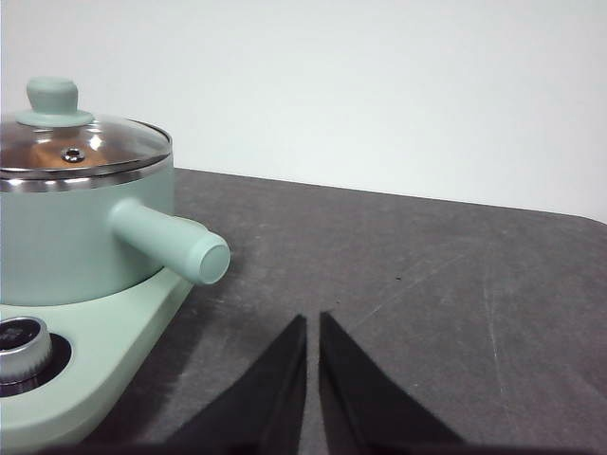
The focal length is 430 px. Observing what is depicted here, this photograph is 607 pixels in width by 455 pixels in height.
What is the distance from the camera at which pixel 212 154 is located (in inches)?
28.78

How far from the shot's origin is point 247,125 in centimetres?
70.5

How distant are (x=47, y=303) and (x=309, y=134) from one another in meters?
0.495

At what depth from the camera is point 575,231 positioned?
0.645 metres

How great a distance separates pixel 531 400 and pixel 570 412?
27 millimetres

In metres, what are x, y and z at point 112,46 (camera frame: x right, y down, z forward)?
(-0.312, -0.282, 0.676)

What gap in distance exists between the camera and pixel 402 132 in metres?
0.682

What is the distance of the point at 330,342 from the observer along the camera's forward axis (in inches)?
3.98

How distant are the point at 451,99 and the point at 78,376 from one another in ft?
1.997

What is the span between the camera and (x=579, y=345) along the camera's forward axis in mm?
389

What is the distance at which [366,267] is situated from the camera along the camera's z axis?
48.4cm

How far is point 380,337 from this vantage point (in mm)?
371

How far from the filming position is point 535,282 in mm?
491

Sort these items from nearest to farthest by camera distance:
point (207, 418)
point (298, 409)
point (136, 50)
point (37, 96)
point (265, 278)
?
point (207, 418) < point (298, 409) < point (37, 96) < point (265, 278) < point (136, 50)

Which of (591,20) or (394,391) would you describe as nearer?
(394,391)

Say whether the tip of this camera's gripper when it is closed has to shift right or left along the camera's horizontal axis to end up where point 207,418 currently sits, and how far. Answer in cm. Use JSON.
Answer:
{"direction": "left", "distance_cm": 1.9}

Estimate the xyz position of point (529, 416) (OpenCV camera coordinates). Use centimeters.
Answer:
(15.6, 13.7, 30.7)

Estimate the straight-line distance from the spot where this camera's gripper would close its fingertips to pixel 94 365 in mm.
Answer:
174

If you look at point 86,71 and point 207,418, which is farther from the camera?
point 86,71

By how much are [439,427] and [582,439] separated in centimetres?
29.9

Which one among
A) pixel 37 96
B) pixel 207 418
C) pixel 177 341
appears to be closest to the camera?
pixel 207 418

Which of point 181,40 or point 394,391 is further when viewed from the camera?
point 181,40

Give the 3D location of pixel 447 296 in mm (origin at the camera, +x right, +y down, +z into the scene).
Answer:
(141, 73, 444)

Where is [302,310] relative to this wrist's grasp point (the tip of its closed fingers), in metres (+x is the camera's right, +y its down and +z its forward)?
(-0.009, 0.049, 0.273)

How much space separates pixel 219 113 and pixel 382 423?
686 millimetres

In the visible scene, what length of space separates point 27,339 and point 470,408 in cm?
28.6

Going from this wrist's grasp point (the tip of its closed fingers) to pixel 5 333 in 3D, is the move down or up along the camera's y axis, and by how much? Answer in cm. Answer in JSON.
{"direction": "down", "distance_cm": 2.7}
